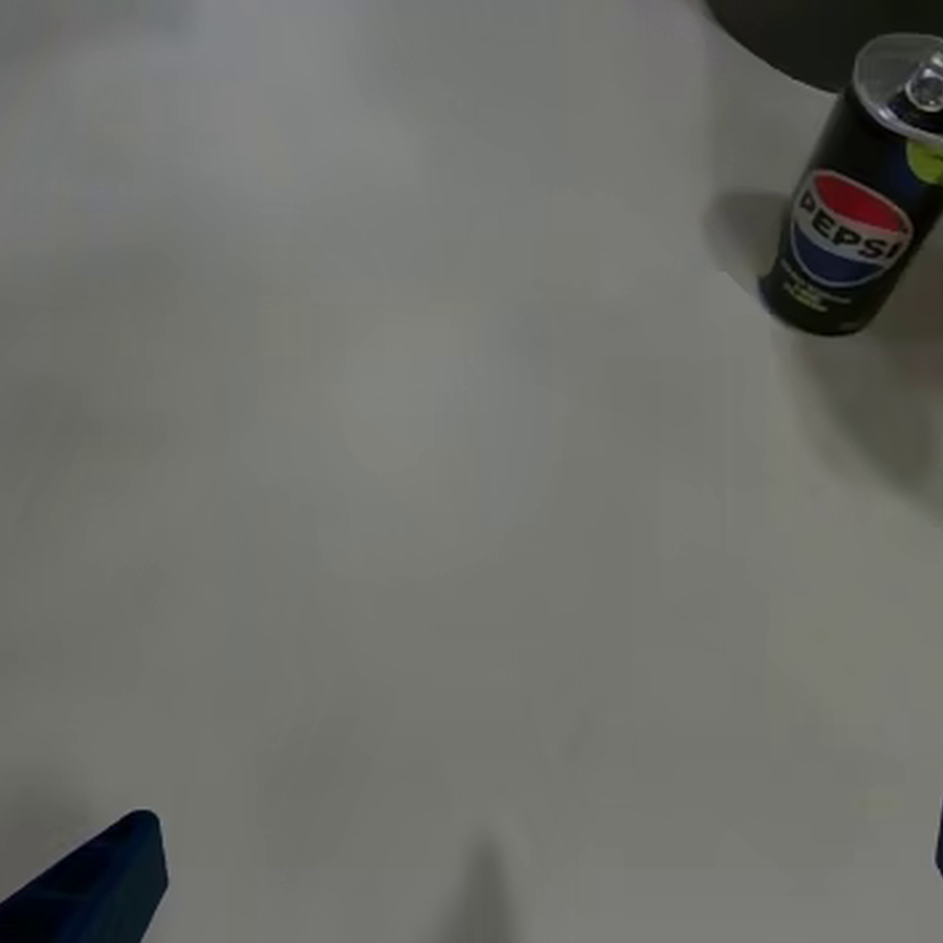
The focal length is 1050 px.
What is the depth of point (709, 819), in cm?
32.4
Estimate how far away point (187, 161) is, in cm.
39.8
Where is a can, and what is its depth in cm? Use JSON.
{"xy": [885, 190], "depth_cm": 35.0}
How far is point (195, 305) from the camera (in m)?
0.369
